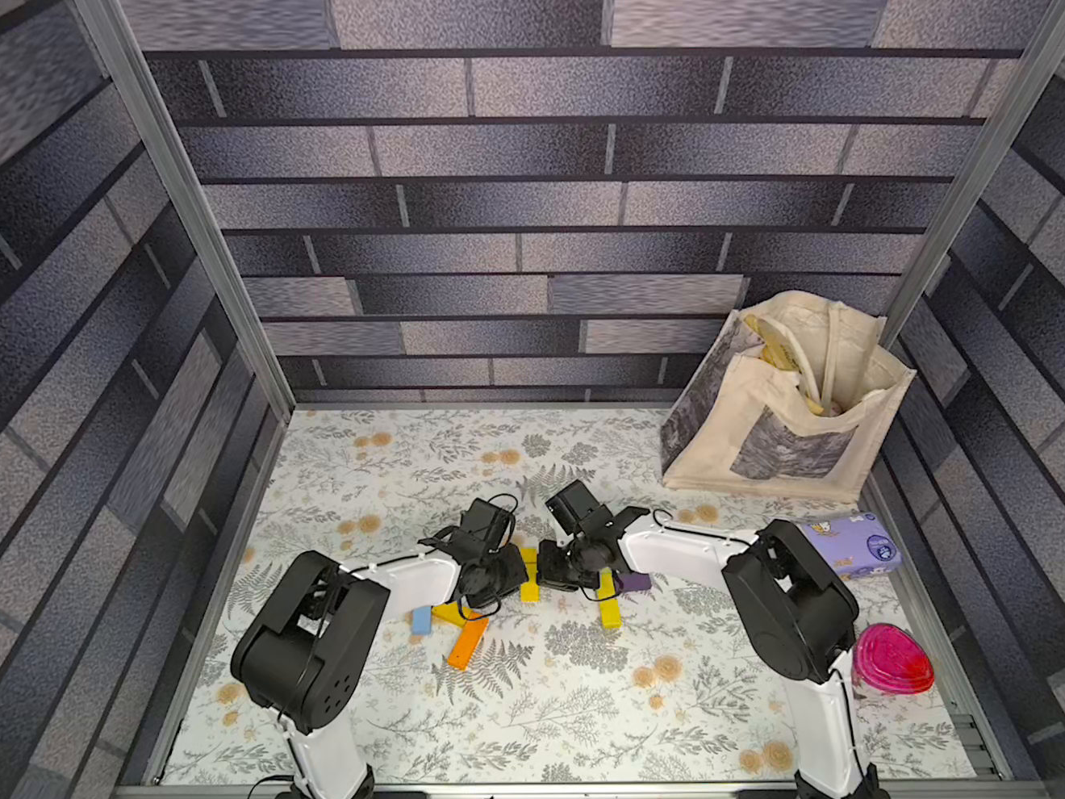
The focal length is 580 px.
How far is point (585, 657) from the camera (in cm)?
89.6
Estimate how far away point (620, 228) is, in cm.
98.3
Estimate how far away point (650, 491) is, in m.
1.10
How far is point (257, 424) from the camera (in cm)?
119.1
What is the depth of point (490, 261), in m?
1.02
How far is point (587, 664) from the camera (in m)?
0.89
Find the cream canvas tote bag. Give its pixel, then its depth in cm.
(783, 401), 88.6 cm
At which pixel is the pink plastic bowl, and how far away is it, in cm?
(886, 655), 79.8 cm
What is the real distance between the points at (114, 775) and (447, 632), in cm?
46.8
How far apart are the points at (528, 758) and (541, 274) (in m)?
0.78
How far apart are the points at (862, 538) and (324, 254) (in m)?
1.02
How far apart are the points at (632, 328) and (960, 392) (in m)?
0.55
